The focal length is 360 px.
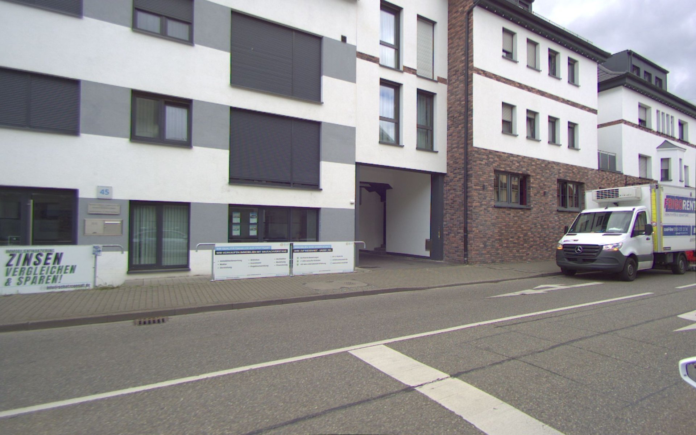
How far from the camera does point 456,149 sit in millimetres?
14158

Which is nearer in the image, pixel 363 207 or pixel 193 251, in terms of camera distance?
pixel 193 251

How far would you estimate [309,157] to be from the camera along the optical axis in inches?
461

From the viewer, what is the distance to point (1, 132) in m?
7.90

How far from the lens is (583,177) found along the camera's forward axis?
17.9 meters

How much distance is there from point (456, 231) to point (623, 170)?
1311cm

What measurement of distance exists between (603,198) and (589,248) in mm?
2613

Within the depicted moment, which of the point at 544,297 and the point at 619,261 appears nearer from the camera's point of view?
the point at 544,297

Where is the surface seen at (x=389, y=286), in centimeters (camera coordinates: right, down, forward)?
(101, 164, 919)

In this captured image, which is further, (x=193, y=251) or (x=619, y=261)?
(x=619, y=261)

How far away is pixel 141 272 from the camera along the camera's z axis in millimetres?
9297

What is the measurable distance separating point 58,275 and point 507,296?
32.0ft

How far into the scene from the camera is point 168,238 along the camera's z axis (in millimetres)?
9735

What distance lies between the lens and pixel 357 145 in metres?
12.6

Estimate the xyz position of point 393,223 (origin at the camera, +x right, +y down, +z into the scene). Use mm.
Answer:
(2087, 154, 17176)

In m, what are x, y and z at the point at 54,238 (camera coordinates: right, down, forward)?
(-9.92, 0.60, 11.97)

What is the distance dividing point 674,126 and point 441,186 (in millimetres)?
22501

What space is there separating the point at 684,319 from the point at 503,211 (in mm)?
8721

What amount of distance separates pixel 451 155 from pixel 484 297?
24.8 feet

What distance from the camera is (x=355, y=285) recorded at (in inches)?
366

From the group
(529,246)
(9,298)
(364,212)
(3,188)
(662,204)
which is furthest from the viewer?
(364,212)

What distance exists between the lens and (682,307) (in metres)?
6.91

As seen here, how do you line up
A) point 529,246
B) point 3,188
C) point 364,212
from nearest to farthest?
point 3,188, point 529,246, point 364,212
